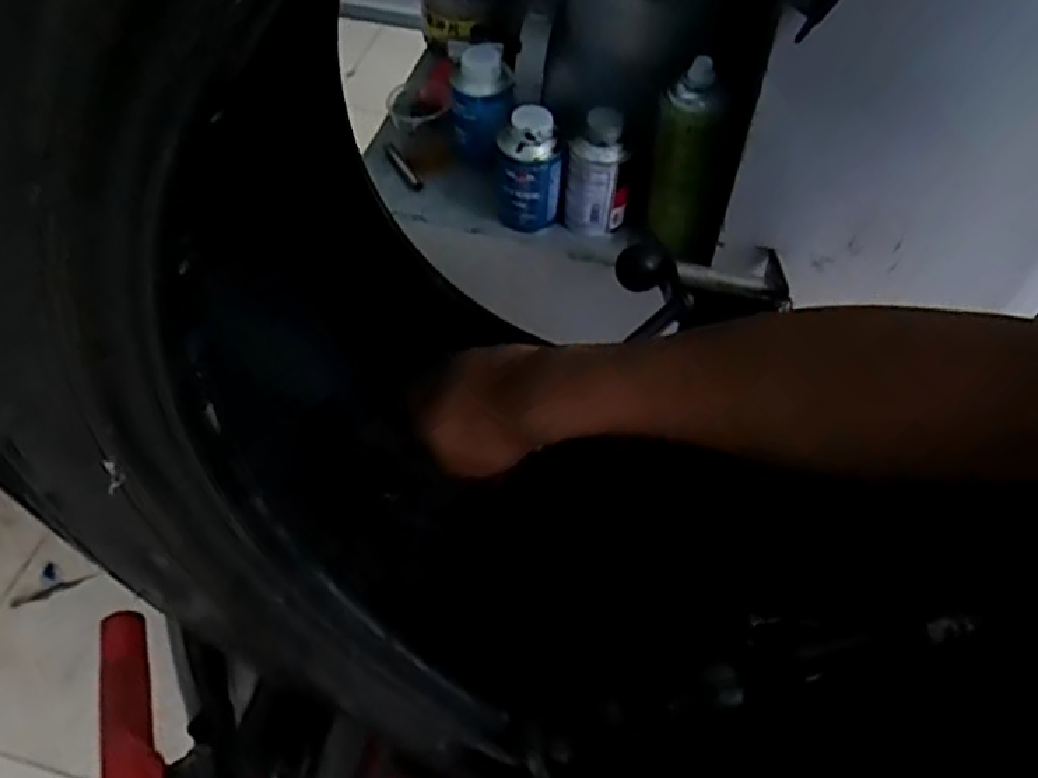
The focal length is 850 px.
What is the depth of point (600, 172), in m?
0.80
